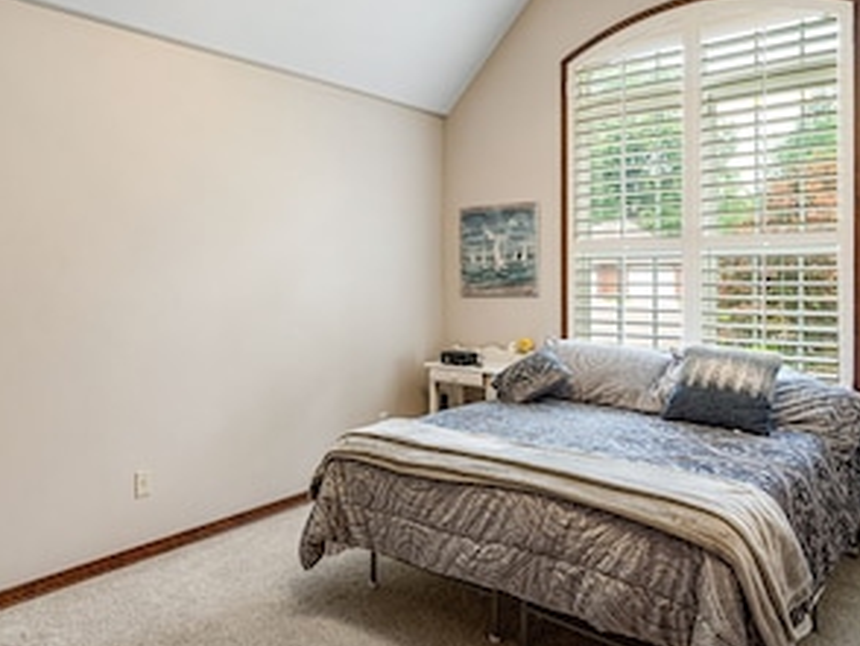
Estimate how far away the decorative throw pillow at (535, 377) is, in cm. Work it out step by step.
Edges: (493, 387), (566, 370)
Real span ≈ 37.7 cm
Span in the image = √((566 − 493)² + (387 − 370)²) = 75 px
Focal length ≈ 730 px
Depth = focal length × real span ÷ span in the image = 730 × 37.7 ÷ 75 = 366.9 cm
